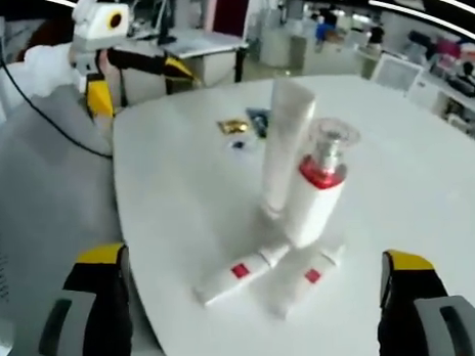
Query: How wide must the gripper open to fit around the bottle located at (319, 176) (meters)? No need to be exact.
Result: The bottle located at (319, 176): about 0.05 m.
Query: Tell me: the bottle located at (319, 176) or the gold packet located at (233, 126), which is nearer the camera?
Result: The bottle, it seems.
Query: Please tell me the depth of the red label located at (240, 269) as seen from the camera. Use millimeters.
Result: The camera is 198 mm from the red label located at (240, 269).
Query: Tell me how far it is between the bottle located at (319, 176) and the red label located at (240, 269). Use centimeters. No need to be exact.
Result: They're about 12 cm apart.
